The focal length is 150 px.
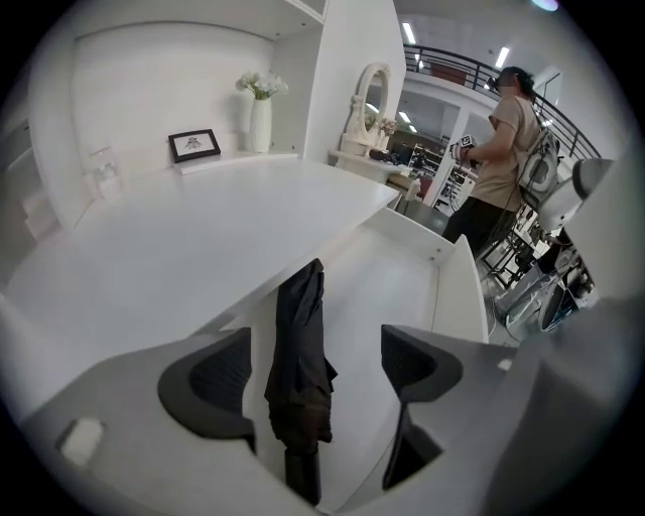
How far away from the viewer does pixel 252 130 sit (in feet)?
1.319

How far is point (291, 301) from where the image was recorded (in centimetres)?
17.6

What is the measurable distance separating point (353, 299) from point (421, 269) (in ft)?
0.755

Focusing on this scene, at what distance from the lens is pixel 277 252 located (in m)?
0.131

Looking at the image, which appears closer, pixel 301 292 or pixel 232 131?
pixel 301 292

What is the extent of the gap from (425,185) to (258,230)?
4.808 meters

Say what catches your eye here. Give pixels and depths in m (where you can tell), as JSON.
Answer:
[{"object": "folded black umbrella", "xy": [299, 367]}, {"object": "open white drawer", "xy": [448, 293], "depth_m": 0.244}]

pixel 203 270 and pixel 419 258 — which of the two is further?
pixel 419 258

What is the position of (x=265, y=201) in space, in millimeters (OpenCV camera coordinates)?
(-74, -77, 204)

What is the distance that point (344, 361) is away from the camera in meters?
0.180

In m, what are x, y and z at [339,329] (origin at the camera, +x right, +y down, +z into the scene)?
(0.033, 0.112, 0.214)

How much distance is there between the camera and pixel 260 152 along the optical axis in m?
0.452

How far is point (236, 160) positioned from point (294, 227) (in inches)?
14.59

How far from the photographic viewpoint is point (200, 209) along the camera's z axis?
0.167 meters

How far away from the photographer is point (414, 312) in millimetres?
250

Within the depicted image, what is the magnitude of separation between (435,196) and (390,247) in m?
4.037

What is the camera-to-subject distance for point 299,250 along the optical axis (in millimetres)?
137

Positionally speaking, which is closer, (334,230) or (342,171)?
(334,230)
